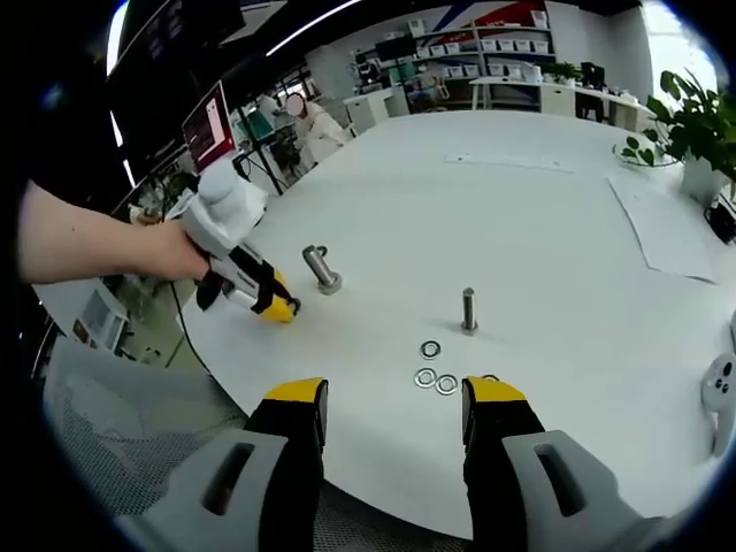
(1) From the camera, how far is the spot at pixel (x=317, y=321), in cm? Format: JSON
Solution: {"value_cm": 28.8}
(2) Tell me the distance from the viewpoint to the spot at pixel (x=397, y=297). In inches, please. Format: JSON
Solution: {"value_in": 11.0}
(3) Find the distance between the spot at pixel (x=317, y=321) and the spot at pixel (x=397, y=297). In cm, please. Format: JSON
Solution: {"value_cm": 10.2}
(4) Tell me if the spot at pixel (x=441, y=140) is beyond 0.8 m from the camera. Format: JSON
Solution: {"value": false}
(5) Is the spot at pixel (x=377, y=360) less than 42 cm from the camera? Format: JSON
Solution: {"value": true}
